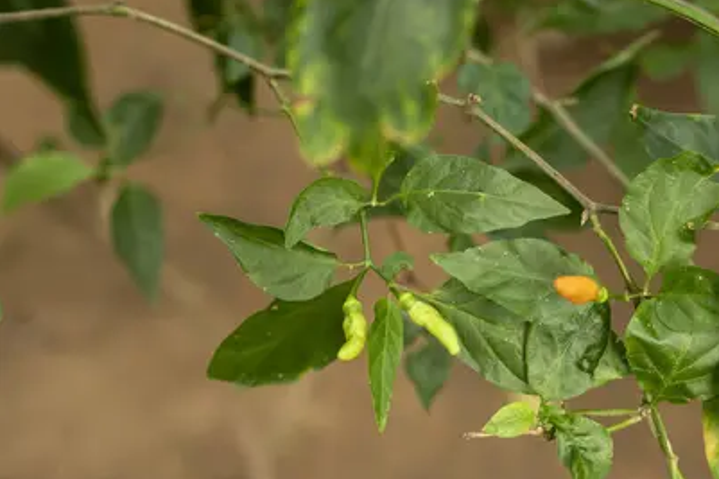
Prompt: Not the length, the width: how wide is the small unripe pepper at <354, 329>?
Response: 0.3 inches.

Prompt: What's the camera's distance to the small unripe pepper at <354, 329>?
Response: 19.5 inches.

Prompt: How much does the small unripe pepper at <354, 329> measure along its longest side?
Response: 0.9 inches.

